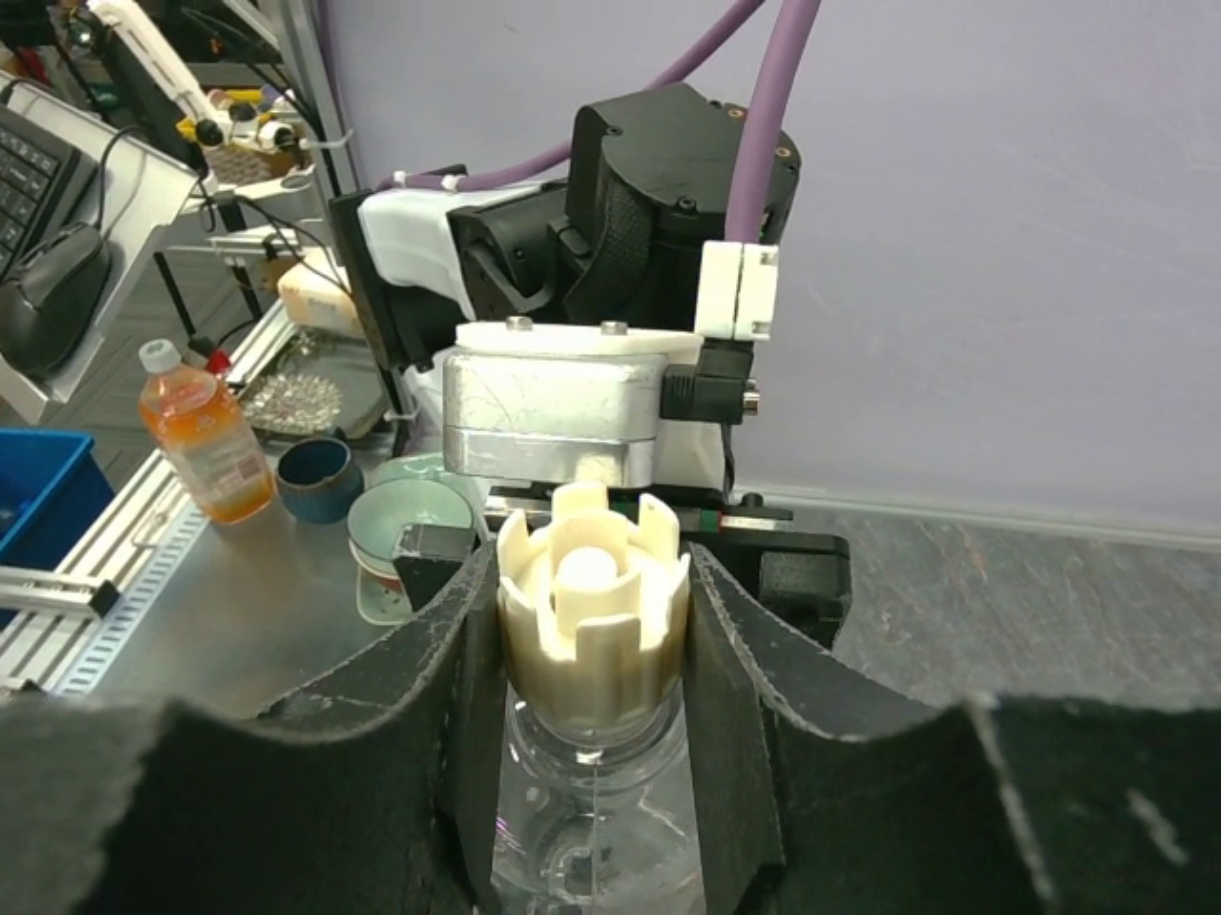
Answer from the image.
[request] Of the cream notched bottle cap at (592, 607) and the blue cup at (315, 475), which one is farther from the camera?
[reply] Farther: the blue cup
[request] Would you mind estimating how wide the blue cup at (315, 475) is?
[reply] 0.087 meters or so.
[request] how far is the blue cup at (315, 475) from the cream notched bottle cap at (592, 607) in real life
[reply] Around 0.764 meters.
